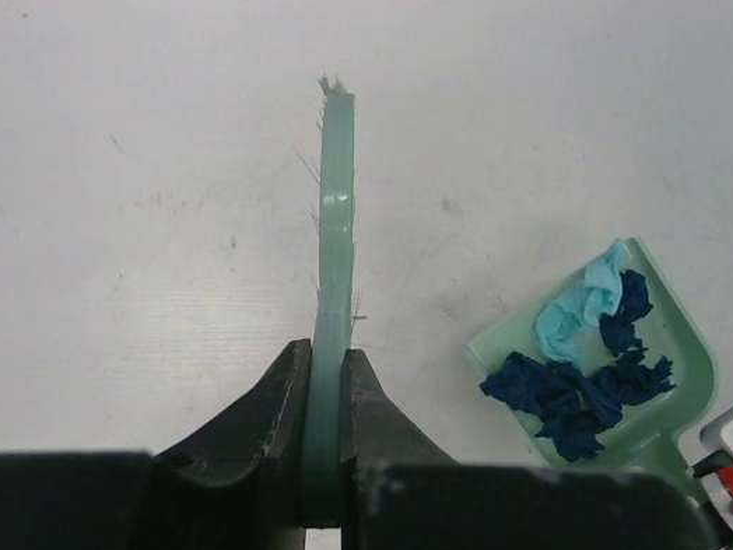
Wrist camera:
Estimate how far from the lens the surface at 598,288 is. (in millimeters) Maybe 357 millimeters.
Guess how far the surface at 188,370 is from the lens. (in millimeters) Approximately 443 millimeters.
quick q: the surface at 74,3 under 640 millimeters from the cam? Yes.
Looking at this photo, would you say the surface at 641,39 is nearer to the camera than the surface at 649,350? No.
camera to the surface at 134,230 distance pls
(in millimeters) It's about 456 millimeters away.
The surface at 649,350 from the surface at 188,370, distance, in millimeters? Estimated: 349 millimeters.
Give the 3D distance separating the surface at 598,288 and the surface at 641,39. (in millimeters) roughly 333 millimeters
